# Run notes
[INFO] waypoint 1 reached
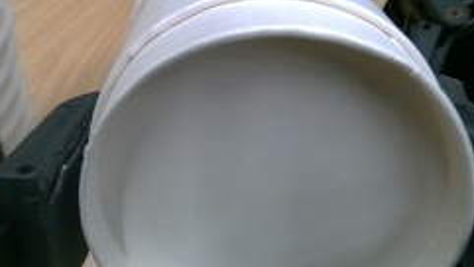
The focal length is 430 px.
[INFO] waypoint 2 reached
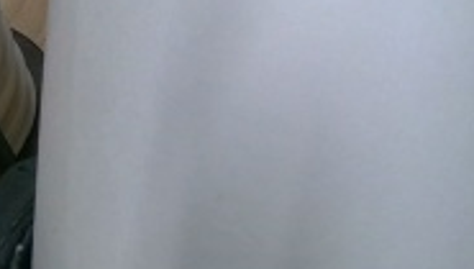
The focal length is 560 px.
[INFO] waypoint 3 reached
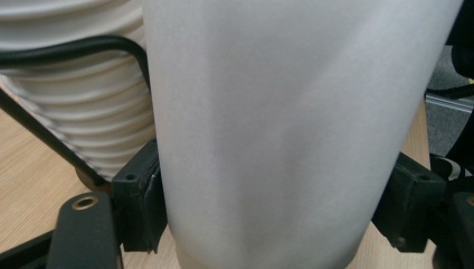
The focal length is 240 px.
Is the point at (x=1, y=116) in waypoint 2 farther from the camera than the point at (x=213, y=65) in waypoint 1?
yes

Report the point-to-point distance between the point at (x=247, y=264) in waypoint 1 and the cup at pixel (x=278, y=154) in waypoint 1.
2.2 centimeters

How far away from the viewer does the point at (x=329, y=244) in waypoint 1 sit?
7.7 centimeters

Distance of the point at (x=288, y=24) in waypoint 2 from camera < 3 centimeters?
no

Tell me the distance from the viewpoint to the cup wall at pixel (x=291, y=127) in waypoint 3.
4.9 centimeters

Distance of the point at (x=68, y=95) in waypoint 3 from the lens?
11.4 centimeters

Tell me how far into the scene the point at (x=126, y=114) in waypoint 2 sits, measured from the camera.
6.1 centimeters

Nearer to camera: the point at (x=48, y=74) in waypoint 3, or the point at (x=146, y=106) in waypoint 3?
the point at (x=48, y=74) in waypoint 3

